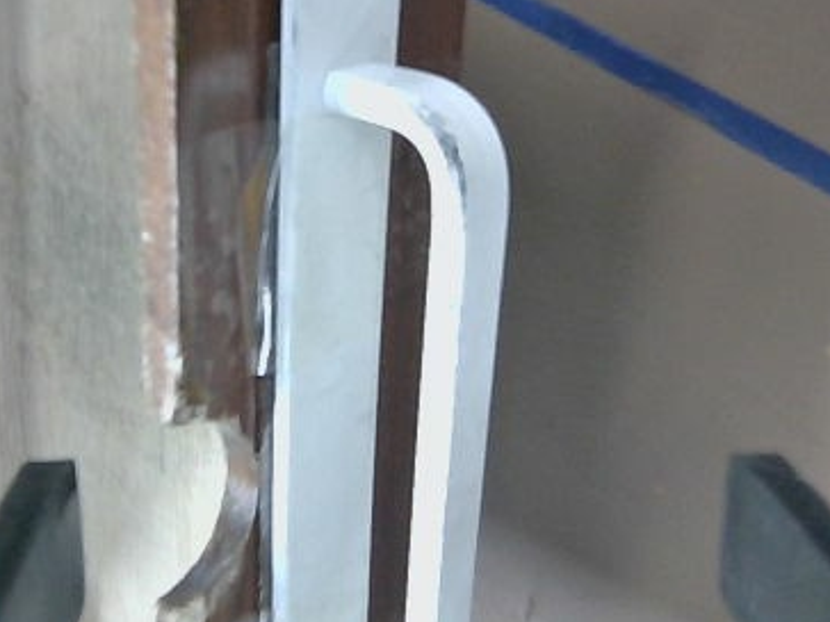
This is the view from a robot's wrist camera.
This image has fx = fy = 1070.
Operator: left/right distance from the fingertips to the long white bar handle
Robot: About 0.008 m left.
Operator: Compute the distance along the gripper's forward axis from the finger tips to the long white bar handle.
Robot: About 0.024 m along the axis.
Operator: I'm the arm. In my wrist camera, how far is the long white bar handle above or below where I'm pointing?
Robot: It's 0.054 m up.
